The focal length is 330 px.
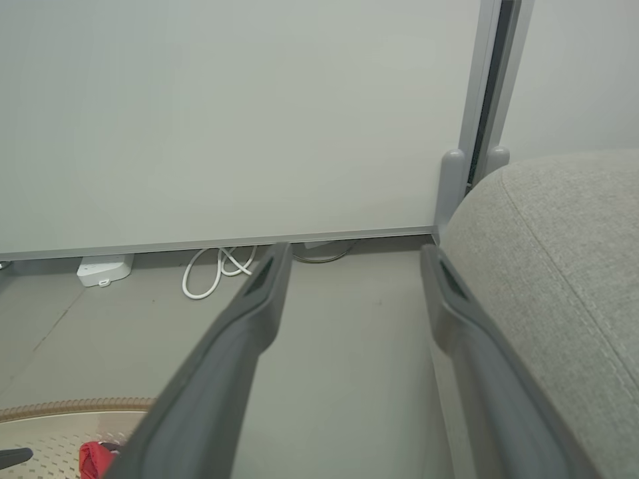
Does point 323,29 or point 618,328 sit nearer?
point 618,328

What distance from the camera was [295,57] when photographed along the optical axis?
0.459 meters

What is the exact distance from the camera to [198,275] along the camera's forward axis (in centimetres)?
70.8

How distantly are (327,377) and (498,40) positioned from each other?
0.561m

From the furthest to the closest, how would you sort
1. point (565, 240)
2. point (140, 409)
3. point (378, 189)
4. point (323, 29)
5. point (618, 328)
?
point (378, 189), point (323, 29), point (140, 409), point (565, 240), point (618, 328)

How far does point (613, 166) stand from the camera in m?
0.233

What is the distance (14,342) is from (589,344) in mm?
834

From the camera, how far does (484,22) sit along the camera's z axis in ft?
1.367

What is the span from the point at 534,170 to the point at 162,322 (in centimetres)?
62.7

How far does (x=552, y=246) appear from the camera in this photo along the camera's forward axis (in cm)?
19.4

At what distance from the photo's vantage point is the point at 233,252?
2.460ft

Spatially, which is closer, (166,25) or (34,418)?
(34,418)

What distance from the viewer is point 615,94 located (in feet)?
1.502

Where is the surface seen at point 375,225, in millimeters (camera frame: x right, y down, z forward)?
(111, -27, 639)

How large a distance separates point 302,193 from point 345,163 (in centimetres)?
9.6

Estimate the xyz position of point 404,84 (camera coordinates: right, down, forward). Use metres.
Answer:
(0.126, -0.233, 0.474)

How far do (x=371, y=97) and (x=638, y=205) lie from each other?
0.383 meters

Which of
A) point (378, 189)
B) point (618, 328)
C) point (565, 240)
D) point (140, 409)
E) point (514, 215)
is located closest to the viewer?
point (618, 328)

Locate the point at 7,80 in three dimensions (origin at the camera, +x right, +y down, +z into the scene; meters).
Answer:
(-0.448, -0.228, 0.492)

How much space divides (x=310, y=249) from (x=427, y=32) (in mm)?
466

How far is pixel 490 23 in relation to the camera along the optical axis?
41.7cm

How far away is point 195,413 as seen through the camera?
60mm

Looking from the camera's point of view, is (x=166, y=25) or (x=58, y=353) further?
(x=58, y=353)
